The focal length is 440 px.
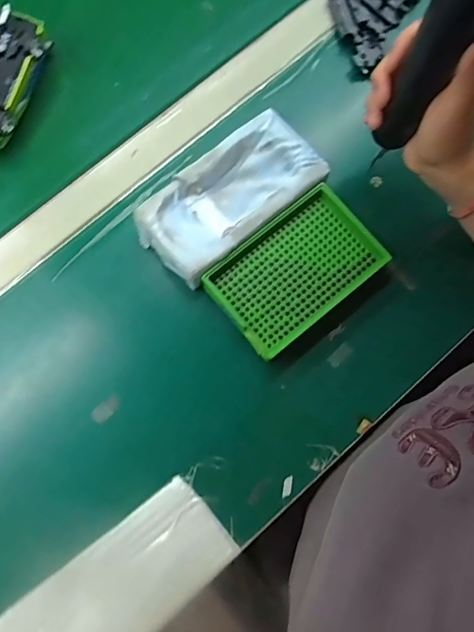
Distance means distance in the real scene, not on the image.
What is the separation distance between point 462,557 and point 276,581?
12.38 inches

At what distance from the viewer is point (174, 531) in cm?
34.8

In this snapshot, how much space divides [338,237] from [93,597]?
36.3 cm

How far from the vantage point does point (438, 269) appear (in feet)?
1.357

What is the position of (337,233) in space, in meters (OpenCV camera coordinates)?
(0.088, -0.072, 0.401)

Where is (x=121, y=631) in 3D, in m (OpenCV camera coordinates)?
(-0.093, 0.253, 0.338)

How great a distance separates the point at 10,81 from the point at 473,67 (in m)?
0.370

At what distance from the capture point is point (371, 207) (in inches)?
16.90

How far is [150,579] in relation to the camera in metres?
0.341

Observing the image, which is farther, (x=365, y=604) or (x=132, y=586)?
(x=132, y=586)

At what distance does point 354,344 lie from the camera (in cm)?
40.0

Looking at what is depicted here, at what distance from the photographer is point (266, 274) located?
38.8 centimetres

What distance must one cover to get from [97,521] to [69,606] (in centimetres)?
27.8

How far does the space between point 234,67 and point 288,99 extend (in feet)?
0.199

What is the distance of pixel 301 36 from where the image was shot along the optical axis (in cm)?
44.2

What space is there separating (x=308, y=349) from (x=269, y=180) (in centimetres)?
15.3

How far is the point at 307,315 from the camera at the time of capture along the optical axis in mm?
384

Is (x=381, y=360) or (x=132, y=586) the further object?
(x=381, y=360)

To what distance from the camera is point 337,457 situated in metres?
0.373

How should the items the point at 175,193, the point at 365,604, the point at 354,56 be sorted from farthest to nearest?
1. the point at 354,56
2. the point at 175,193
3. the point at 365,604

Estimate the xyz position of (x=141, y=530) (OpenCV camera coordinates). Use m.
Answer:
(-0.077, 0.174, 0.347)

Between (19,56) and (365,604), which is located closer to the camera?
(365,604)

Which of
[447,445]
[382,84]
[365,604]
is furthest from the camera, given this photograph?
[382,84]
